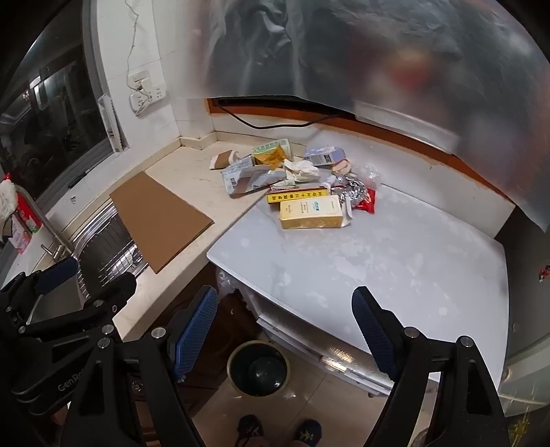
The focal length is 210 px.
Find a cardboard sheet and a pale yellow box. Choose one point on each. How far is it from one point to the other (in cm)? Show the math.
Cardboard sheet: pixel (163, 224), depth ≈ 50.6 cm
Pale yellow box: pixel (321, 211), depth ≈ 43.5 cm
Gap across the image ≈ 39.7 cm
Depth gap = 50.6 - 43.5 = 7.1 cm
Total distance = √(gap across the image² + depth gap²) = √(39.7² + 7.1²) = 40.3 cm
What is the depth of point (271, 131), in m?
0.65
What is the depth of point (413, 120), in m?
0.35
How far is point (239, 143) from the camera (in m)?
0.78
